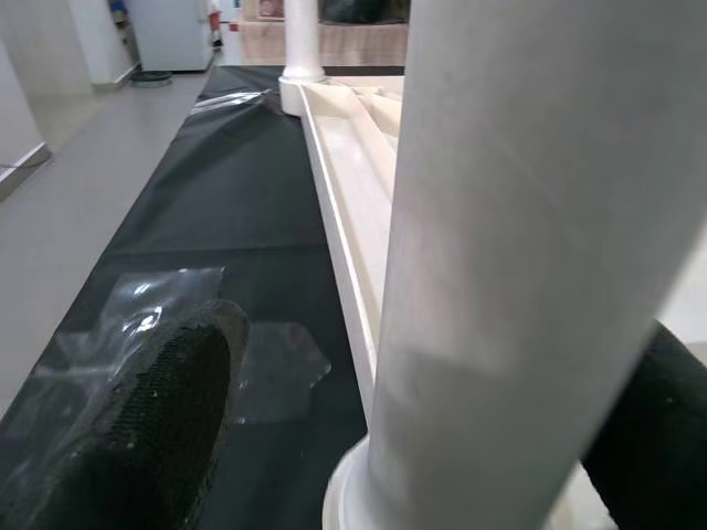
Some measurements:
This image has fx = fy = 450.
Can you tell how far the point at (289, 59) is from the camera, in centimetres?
61.0 cm
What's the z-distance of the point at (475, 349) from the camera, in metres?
0.061 m
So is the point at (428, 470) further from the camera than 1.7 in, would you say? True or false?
true
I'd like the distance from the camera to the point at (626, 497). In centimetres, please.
6.8 cm
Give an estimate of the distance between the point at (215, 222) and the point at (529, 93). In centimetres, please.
38.6 cm
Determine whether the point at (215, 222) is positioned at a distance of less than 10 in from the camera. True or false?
false
